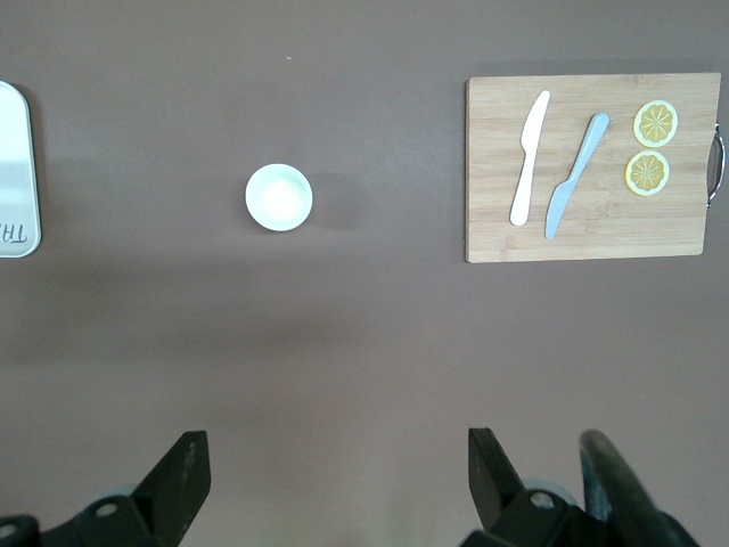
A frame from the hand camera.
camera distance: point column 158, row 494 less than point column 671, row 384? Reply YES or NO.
YES.
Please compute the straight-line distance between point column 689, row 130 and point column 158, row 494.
711 mm.
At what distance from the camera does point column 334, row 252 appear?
597 mm.
